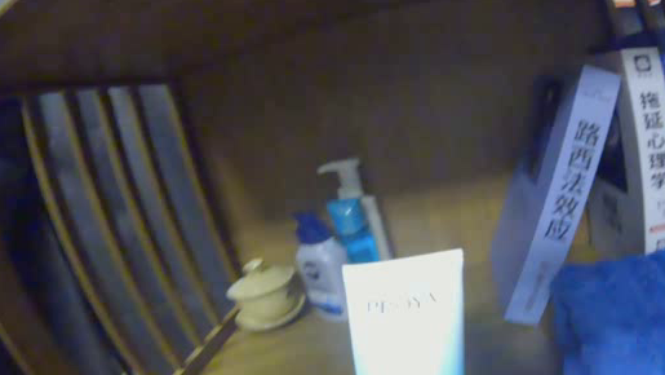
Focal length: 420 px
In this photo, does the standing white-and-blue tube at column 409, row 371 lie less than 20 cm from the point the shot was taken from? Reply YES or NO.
YES
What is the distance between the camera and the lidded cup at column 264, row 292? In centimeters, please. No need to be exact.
Roughly 44 cm.
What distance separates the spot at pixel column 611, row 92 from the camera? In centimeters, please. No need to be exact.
Approximately 26 cm.
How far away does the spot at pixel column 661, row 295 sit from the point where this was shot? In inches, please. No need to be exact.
It's 8 in away.
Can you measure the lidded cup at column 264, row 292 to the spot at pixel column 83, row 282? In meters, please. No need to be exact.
I get 0.20 m.
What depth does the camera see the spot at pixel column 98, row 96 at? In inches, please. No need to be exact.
About 15 in.
